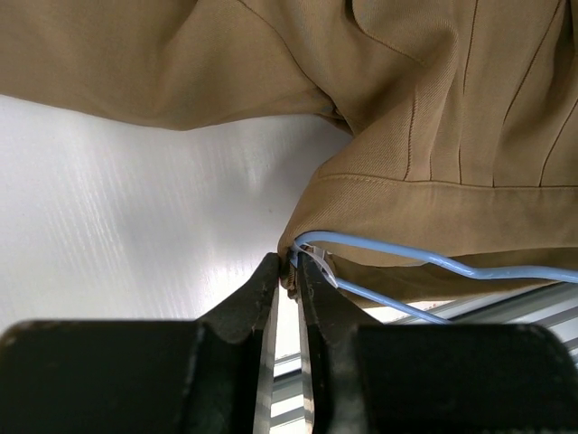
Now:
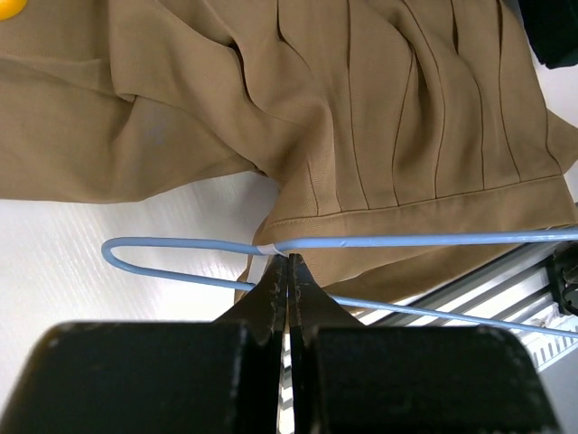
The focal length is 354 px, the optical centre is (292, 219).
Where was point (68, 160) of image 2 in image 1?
[105, 60]
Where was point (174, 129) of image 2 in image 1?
[245, 40]
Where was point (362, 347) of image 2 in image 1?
on the gripper
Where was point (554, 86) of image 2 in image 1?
out of view
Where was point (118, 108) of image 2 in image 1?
[177, 3]
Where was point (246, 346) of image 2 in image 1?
on the gripper
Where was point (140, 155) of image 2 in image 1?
[197, 67]
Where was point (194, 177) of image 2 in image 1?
[257, 110]
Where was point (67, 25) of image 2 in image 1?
out of view
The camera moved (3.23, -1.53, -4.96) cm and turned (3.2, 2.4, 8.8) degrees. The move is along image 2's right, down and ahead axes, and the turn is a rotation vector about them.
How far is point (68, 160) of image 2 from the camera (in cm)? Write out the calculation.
In image 1: (105, 60)
Lens distortion: small
With the camera's turn undone = (105, 60) rotated by (-3.2, -2.4, -8.8) degrees = (69, 111)
Disparity in y = 111 - 160 = -49 px
Pixels from centre = 111 - 219 = -108 px
Depth = (focal length · move down - pixels from centre · move ahead) / disparity = (354 · (-1.53) - (-108) · (-4.96)) / (-49) = (-541.62 - 535.68) / (-49) = -1077.3 / (-49) = 22.0 cm
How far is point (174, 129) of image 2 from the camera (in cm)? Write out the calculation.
In image 1: (245, 40)
Lens distortion: small
With the camera's turn undone = (245, 40) rotated by (-3.2, -2.4, -8.8) degrees = (206, 73)
Disparity in y = 73 - 129 = -56 px
Pixels from centre = 73 - 219 = -146 px
Depth = (focal length · move down - pixels from centre · move ahead) / disparity = (354 · (-1.53) - (-146) · (-4.96)) / (-56) = (-541.62 - 724.16) / (-56) = -1265.78 / (-56) = 22.6 cm
